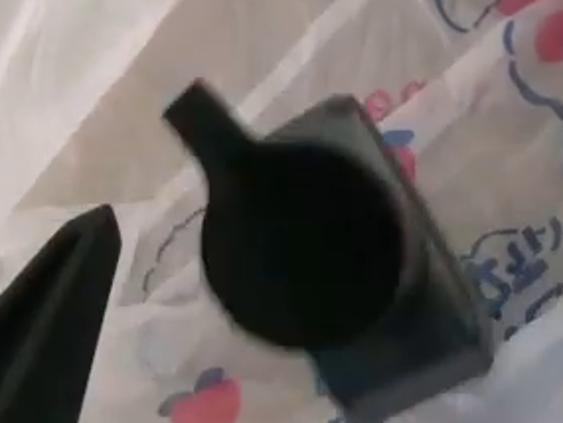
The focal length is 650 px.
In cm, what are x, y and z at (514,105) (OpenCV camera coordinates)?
(7.5, -3.4, 20.5)

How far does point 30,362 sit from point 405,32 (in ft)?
0.596

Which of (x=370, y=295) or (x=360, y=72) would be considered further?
(x=360, y=72)

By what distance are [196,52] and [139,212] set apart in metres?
0.064

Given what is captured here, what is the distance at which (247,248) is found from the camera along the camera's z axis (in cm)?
10.7

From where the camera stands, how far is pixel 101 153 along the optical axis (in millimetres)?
256

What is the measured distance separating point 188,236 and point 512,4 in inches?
5.42

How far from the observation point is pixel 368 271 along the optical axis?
0.104 metres

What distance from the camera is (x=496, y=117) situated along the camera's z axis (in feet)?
0.679

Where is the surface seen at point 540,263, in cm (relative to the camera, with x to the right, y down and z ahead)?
(7.7, 1.5, 18.6)

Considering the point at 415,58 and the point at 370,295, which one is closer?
the point at 370,295

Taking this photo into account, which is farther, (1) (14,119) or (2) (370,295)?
(1) (14,119)

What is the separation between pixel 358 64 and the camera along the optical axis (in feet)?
0.758

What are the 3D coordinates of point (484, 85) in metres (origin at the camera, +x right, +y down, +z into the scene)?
(0.067, -0.041, 0.210)

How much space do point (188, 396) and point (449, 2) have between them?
163 millimetres

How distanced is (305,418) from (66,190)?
0.128m

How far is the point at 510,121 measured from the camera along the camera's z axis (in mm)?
205

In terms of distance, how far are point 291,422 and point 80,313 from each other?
5.00 inches

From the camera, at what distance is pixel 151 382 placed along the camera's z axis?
23.0 cm

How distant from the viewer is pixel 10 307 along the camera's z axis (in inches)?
3.59

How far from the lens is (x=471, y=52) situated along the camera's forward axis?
0.704 ft
